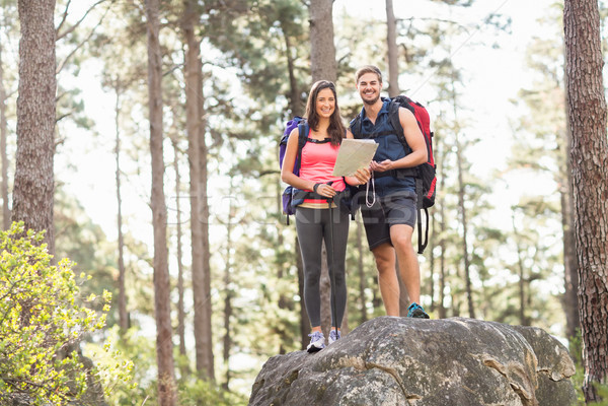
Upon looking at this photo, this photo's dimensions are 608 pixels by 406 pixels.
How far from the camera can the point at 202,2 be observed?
13531mm

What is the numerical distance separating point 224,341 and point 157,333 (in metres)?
14.0

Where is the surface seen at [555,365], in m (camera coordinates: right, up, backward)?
(2.03, -1.31, -4.82)

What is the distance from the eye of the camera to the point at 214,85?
56.3 ft

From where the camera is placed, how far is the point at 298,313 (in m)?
19.9

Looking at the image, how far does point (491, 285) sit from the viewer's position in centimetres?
2795

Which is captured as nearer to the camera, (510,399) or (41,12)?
(510,399)

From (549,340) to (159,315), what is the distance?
7.56 meters

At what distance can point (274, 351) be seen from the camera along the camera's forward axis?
70.6 ft

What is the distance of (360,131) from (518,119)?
19715 millimetres

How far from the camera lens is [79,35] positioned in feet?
62.3

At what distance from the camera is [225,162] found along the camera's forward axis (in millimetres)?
18875

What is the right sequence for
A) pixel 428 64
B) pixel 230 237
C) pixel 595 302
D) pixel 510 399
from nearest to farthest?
pixel 510 399 → pixel 595 302 → pixel 428 64 → pixel 230 237

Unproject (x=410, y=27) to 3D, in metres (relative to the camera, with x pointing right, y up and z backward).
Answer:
(2.41, 3.94, -13.45)

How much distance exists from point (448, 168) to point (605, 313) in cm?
1812

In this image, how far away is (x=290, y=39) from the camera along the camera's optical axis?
50.2 ft

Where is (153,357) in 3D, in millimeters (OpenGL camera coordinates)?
(-3747, -3848, -14859)

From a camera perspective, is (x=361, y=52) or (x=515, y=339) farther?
(x=361, y=52)

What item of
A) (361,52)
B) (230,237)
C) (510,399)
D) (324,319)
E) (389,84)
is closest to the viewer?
(510,399)

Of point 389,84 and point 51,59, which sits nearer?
point 51,59

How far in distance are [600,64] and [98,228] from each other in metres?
23.9

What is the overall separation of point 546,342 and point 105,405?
512 cm

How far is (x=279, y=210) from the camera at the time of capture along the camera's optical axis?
66.1ft
